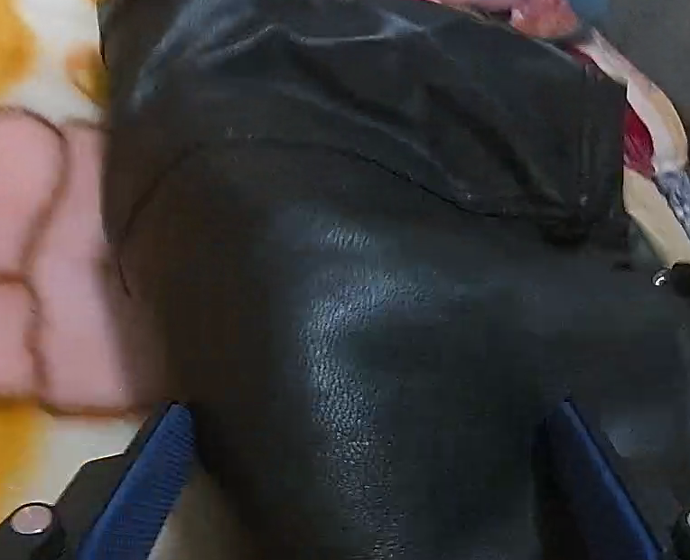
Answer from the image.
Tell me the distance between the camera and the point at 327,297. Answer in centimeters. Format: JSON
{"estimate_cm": 13.3}
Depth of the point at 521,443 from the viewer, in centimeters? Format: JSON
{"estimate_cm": 12.3}
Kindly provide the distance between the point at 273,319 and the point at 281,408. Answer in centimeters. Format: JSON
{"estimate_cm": 2.1}
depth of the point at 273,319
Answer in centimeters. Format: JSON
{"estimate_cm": 13.0}
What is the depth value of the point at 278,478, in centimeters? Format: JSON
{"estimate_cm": 11.6}
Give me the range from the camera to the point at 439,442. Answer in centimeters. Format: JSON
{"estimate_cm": 11.9}
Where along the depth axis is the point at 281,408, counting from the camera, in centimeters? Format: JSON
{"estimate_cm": 12.1}
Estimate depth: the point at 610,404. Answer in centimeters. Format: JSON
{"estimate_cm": 13.4}
